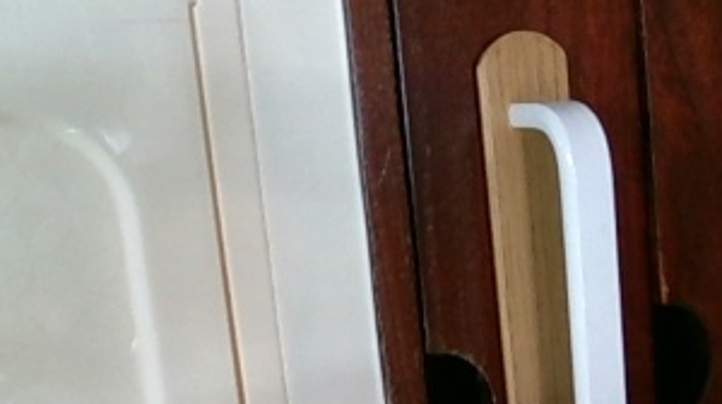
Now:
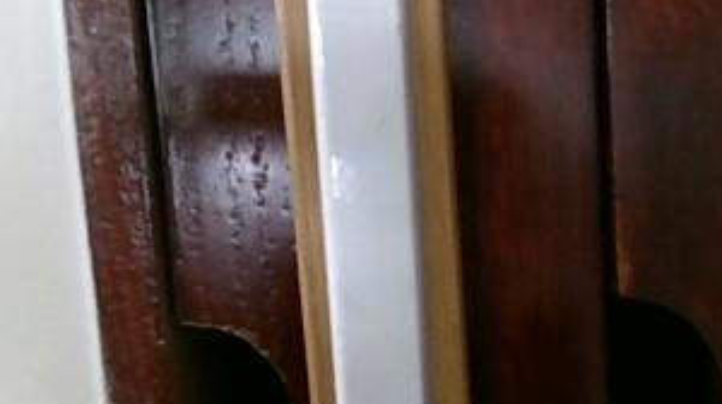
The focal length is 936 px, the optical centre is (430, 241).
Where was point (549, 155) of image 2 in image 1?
[627, 227]
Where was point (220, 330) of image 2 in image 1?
[450, 354]
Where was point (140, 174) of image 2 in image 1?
[407, 262]
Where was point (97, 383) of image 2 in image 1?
[378, 400]
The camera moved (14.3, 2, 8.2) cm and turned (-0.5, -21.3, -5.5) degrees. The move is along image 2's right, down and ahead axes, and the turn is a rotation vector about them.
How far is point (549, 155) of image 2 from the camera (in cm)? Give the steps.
Same point in image 1: (627, 227)
Lens distortion: small
With the camera's turn undone = (627, 227) rotated by (0.5, 21.3, 5.5) degrees = (1043, 257)
Disparity in x = 1043 - 549 = 494 px
Pixels from centre = 1043 - 430 = 613 px
Depth = (focal length * move right - pixels from centre * move ahead) / disparity = (936 * 14.3 - 613 * 8.2) / 494 = (13384.8 - 5026.6) / 494 = 8358.2 / 494 = 16.9 cm
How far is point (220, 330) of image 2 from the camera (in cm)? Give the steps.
Same point in image 1: (450, 354)
Lens distortion: small
With the camera's turn undone = (450, 354) rotated by (0.5, 21.3, 5.5) degrees = (805, 374)
Disparity in x = 805 - 220 = 585 px
Pixels from centre = 805 - 430 = 375 px
Depth = (focal length * move right - pixels from centre * move ahead) / disparity = (936 * 14.3 - 375 * 8.2) / 585 = (13384.8 - 3075) / 585 = 10309.8 / 585 = 17.6 cm
